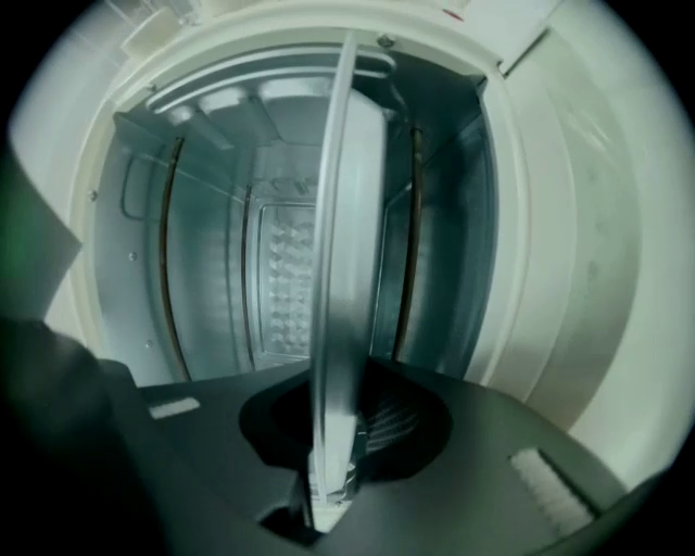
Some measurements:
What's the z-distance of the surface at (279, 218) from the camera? 25.3 cm.
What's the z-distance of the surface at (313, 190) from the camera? 20.2 cm.
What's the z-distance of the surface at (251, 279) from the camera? 25.8 cm.
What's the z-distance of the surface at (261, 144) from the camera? 10.0 cm.
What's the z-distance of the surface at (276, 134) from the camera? 8.9 cm.
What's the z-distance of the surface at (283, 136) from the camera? 9.2 cm.
